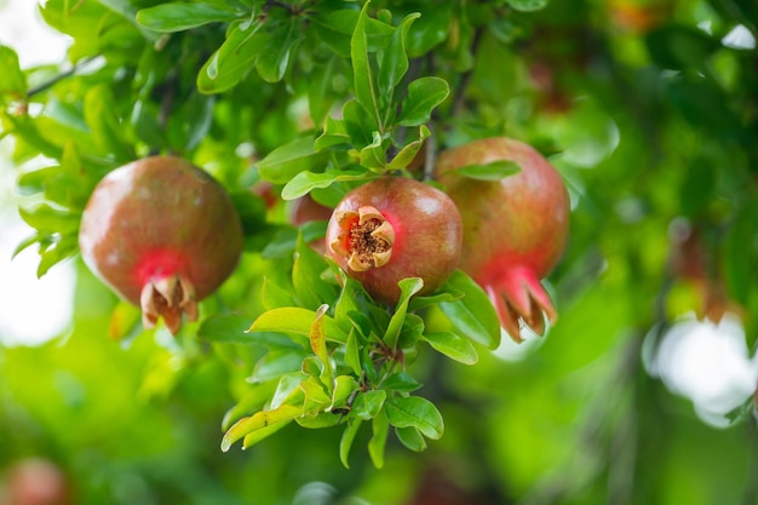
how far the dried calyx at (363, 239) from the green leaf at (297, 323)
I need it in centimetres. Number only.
5.2
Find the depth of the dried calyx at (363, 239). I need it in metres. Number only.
0.720
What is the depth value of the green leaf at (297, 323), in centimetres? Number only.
71.9
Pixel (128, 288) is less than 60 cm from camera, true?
No.
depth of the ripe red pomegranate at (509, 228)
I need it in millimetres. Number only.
797
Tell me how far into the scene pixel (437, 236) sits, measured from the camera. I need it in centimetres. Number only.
72.4
